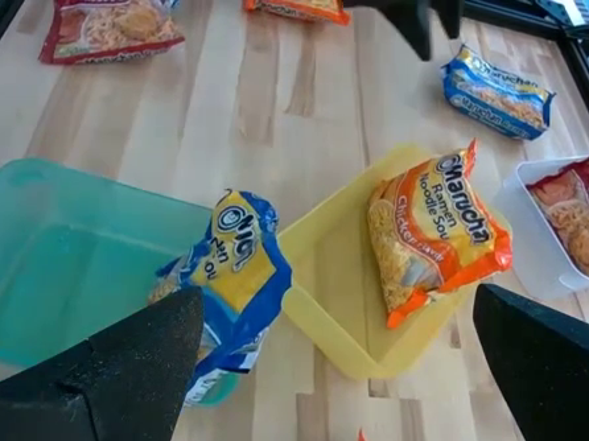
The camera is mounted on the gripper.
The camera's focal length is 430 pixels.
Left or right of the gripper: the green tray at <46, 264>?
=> left
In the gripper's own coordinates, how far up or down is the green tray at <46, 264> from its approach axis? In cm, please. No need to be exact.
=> 8 cm down
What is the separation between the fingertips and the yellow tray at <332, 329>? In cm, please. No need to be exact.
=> 21 cm
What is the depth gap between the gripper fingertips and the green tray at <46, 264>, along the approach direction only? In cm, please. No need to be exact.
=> 19 cm
